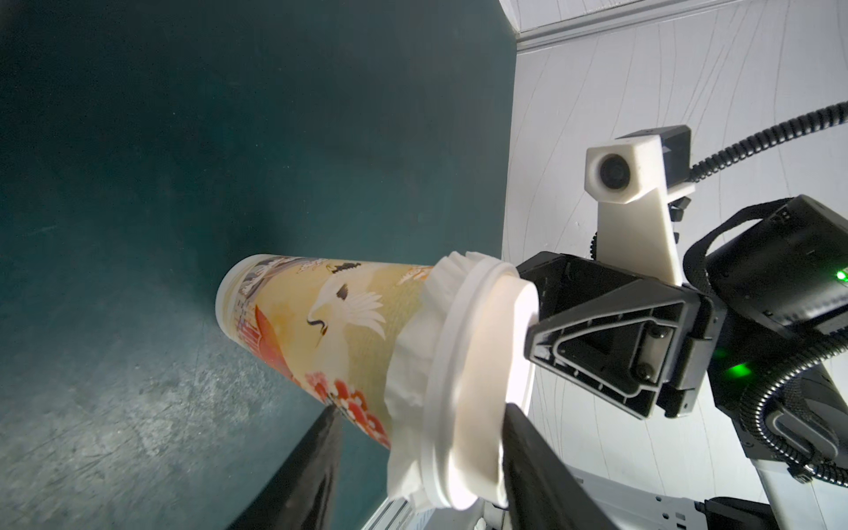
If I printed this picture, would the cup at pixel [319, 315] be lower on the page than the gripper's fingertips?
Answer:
no
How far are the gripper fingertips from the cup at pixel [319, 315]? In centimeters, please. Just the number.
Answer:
6.0
